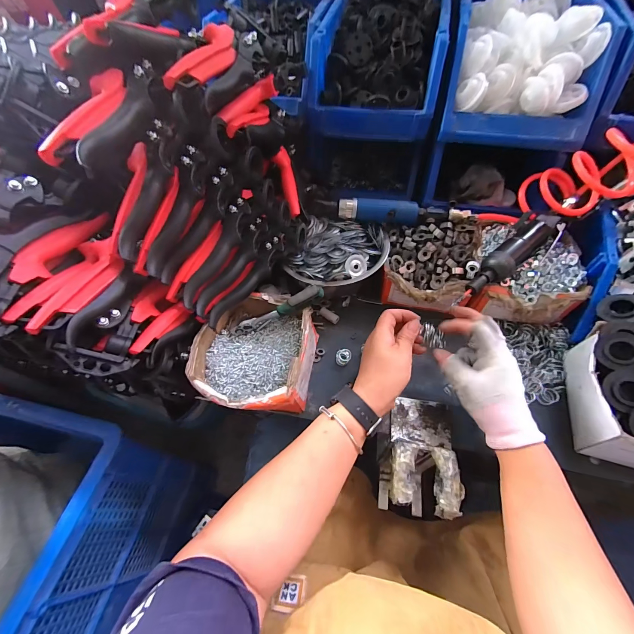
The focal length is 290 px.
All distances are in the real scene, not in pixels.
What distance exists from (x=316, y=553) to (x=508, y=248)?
51.2 cm

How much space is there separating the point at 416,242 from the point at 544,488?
34.8 centimetres

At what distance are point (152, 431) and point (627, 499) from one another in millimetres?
1042

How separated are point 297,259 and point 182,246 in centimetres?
16.6

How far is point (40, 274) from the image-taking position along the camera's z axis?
0.321 metres

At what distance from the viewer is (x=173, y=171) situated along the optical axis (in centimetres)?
34.8

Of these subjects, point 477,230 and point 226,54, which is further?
point 477,230

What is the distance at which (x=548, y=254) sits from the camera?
1.446 feet

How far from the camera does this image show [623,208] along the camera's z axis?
0.425 m

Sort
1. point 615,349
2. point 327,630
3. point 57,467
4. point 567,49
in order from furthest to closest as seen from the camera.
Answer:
point 57,467, point 567,49, point 615,349, point 327,630

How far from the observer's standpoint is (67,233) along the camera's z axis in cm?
34.9

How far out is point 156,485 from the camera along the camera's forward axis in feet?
2.016

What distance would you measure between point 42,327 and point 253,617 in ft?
1.074

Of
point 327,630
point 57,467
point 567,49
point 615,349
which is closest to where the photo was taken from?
point 327,630

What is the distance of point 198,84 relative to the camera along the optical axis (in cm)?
33.1

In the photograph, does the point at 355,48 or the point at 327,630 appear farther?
the point at 355,48

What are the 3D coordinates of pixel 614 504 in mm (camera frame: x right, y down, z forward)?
(537, 340, 529)

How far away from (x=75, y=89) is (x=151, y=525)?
739mm

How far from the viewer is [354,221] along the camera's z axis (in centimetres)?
48.7

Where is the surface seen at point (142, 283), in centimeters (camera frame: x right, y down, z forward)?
(-21.9, -4.2, 36.7)

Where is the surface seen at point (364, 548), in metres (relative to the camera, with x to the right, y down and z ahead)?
(0.074, 0.366, 0.463)

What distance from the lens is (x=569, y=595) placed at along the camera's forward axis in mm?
252
